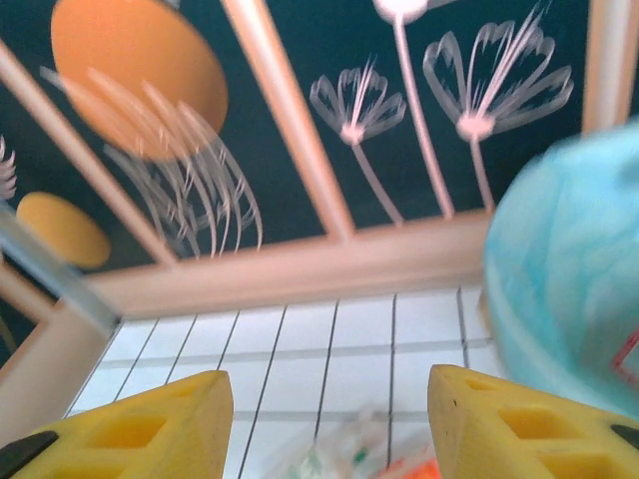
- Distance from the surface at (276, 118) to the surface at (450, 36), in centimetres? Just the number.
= 22.5
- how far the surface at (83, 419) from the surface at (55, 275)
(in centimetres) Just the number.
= 88.6
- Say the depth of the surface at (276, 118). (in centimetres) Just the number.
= 51.0
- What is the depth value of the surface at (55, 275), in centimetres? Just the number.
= 79.9
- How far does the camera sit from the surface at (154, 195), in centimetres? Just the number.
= 63.7
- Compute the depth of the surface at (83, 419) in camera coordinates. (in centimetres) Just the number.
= 6.8
